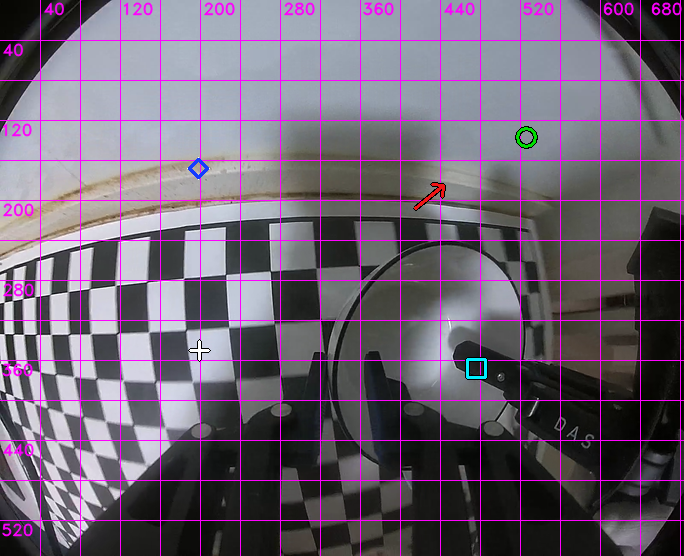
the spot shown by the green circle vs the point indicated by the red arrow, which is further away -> I'd go with the point indicated by the red arrow.
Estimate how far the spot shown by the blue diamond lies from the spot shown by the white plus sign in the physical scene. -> About 16.4 centimeters.
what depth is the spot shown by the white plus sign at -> Close to 21.3 centimeters.
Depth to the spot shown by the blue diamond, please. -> About 18.5 centimeters from the camera.
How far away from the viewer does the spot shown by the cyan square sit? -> The depth is 14.6 centimeters.
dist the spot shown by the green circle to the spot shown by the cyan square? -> Roughly 19.9 centimeters.
